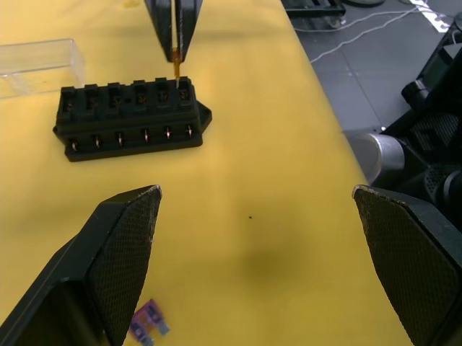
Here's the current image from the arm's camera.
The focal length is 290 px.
how wide the black fuse box is?
A. 4.7 cm
B. 2.5 cm
Answer:
A
